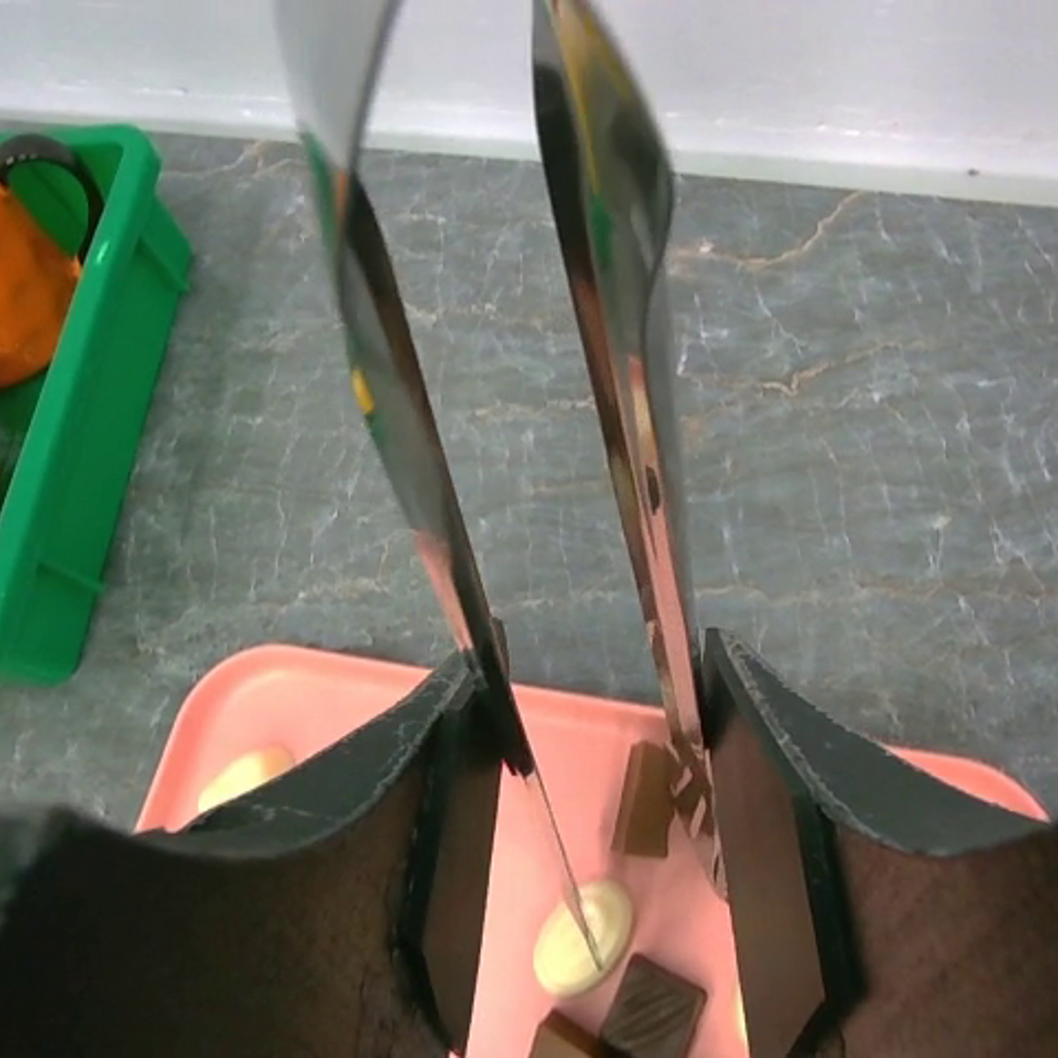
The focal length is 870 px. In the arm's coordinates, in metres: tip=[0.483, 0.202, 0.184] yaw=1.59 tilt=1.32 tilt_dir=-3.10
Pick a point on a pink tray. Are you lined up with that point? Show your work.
Pink tray: at (247, 706)
Going straight down, the gripper lands at: (660, 793)
Error right in the image ≈ -0.153 m
Error up in the image ≈ 0.036 m
Image right, in the arm's axes = (cos(yaw), sin(yaw)) = (cos(1.59), sin(1.59)) = (-0.019, 1.000)
Image up, in the arm's axes = (-sin(yaw), cos(yaw)) = (-1.000, -0.019)
Move = error right × image right + error up × image up = -0.153 × (-0.019, 1.000) + 0.036 × (-1.000, -0.019) = (-0.033, -0.154) m
Goal = tip + move = (0.483, 0.202) + (-0.033, -0.154) = (0.450, 0.048) m
Length of the move = √((-0.033)² + (-0.154)²) = 0.157 m
Lined up (within 0.02 m)? 0.157 ≥ 0.02, so no
